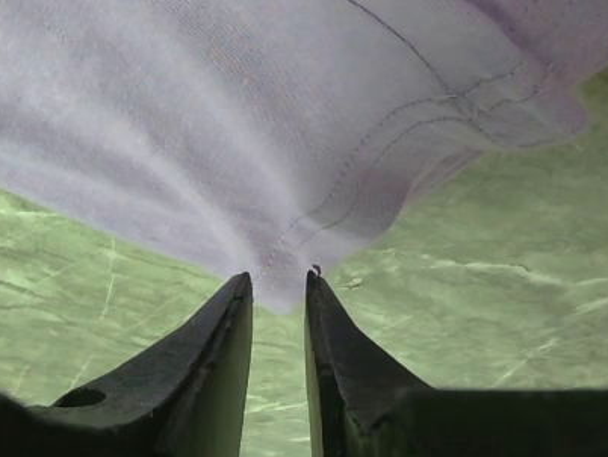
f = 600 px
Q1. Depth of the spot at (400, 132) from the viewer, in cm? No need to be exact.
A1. The camera is 15 cm from the spot at (400, 132).

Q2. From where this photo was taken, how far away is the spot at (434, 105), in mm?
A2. Looks like 138 mm.

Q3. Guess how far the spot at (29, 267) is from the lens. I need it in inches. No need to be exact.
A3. It's roughly 8 in from the lens.

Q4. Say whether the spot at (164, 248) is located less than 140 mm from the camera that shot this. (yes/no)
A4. No.

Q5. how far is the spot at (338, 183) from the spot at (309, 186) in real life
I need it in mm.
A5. It comes to 8 mm.

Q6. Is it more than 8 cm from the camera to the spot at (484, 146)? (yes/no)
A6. Yes.

